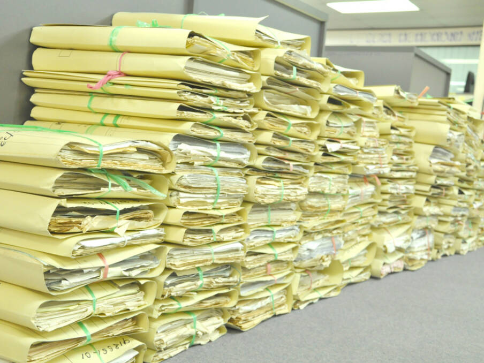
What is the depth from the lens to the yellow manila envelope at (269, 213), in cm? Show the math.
Edge pixels: (246, 215), (300, 214)
Actual size across the line of sight ≈ 25.9 cm
Size in pixels = sqrt((300 - 246)^2 + (215 - 214)^2) = 54 px
Focal length ≈ 530 px
Distance = focal length * actual size / size in pixels = 530 * 25.9 / 54 = 254.2 cm
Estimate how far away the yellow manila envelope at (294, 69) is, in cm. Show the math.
Edge pixels: (259, 57), (328, 77)
Actual size across the line of sight ≈ 32.6 cm
Size in pixels = sqrt((328 - 259)^2 + (77 - 57)^2) = 72 px
Distance = focal length * actual size / size in pixels = 530 * 32.6 / 72 = 240.0 cm
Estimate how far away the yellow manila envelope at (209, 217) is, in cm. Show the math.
Edge pixels: (165, 217), (246, 216)
Actual size across the line of sight ≈ 31.5 cm
Size in pixels = sqrt((246 - 165)^2 + (217 - 216)^2) = 81 px
Distance = focal length * actual size / size in pixels = 530 * 31.5 / 81 = 206.1 cm
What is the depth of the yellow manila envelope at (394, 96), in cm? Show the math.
Edge pixels: (364, 87), (418, 102)
Actual size across the line of sight ≈ 37.9 cm
Size in pixels = sqrt((418 - 364)^2 + (102 - 87)^2) = 56 px
Distance = focal length * actual size / size in pixels = 530 * 37.9 / 56 = 358.7 cm
